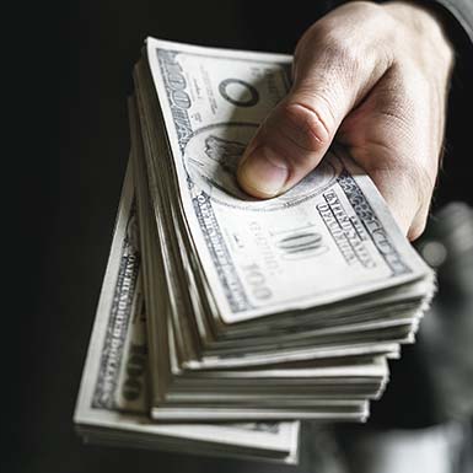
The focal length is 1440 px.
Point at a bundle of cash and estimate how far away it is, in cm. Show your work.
Position in the image: (237, 274)
Edges: (219, 49), (256, 455)
Span in pixels = √((256 − 219)² + (455 − 49)²) = 408 px
True span ≈ 13.0 cm
Depth = focal length × true span / span in pixels = 1440 × 13.0 / 408 = 45.9 cm
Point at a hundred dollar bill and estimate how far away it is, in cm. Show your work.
Position in the image: (130, 374)
Edges: (123, 184), (202, 452)
Span in pixels = √((202 − 123)² + (452 − 184)²) = 279 px
True span ≈ 8.7 cm
Depth = focal length × true span / span in pixels = 1440 × 8.7 / 279 = 44.9 cm
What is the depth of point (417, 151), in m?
0.509
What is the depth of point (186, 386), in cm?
43.8
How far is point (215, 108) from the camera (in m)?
0.541
